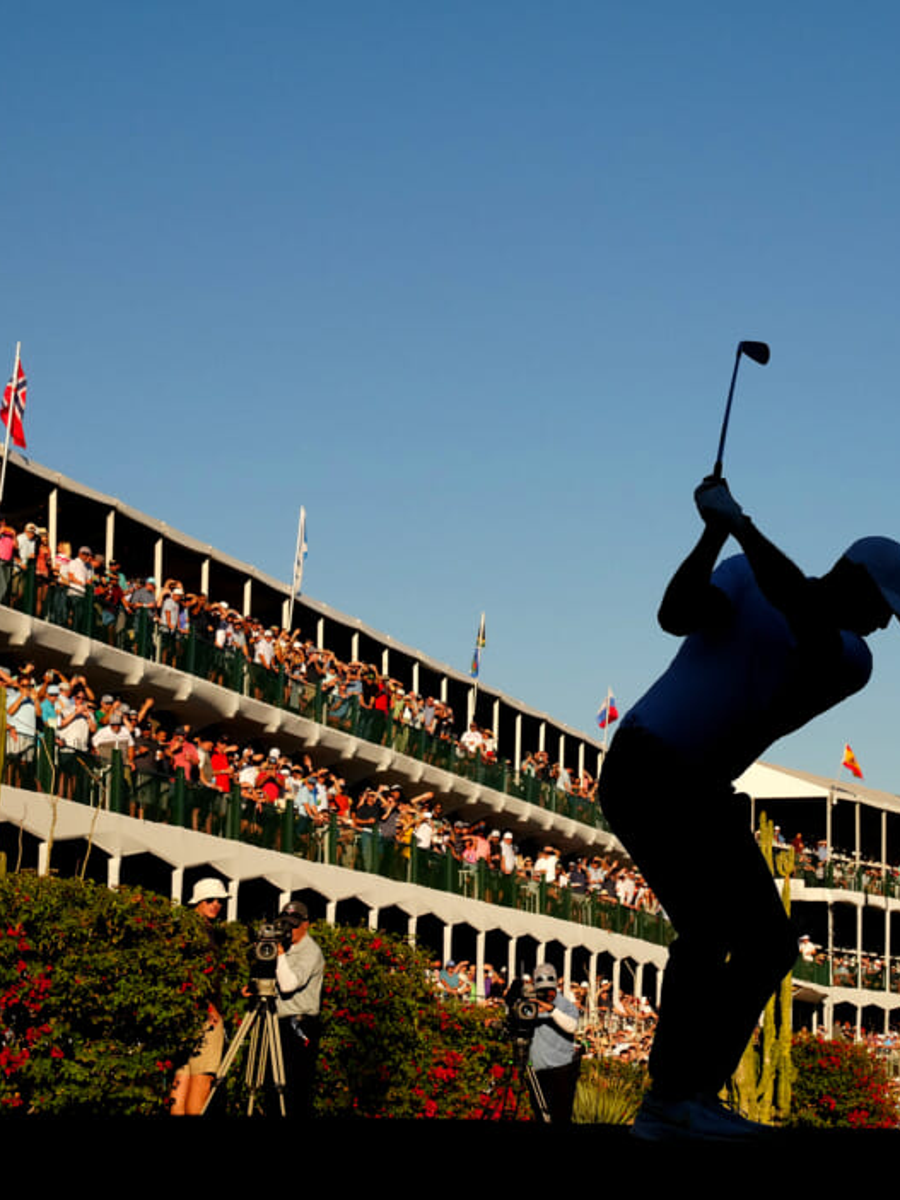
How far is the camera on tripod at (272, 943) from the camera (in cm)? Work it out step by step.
Opposite edges: (269, 919), (269, 979)
Physical size ~ 34.8 cm
Apparent size = 979 - 919 = 60 px
Focal length ~ 2070 px
Depth = focal length * physical size / apparent size = 2070 * 34.8 / 60 = 1200.6 cm
